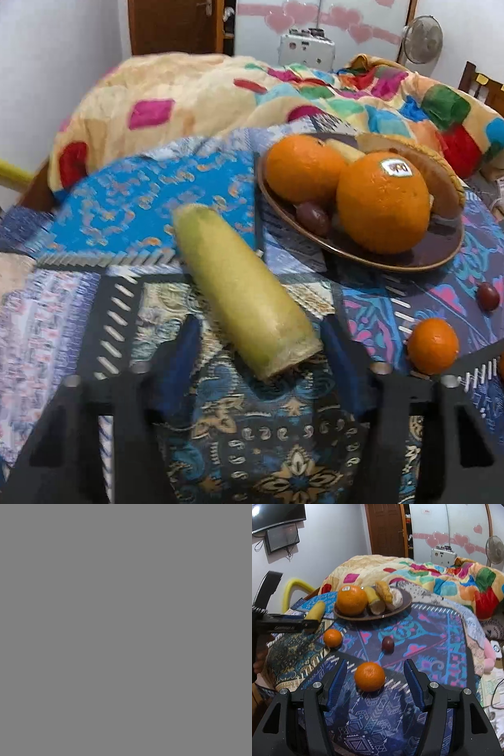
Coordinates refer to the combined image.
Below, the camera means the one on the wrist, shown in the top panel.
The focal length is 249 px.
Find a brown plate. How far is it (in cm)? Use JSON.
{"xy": [438, 254], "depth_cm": 15.1}
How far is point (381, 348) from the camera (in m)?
0.126
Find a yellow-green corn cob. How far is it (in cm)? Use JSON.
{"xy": [244, 294], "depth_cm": 11.2}
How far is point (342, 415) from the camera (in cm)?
10.3
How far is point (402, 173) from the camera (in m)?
0.120
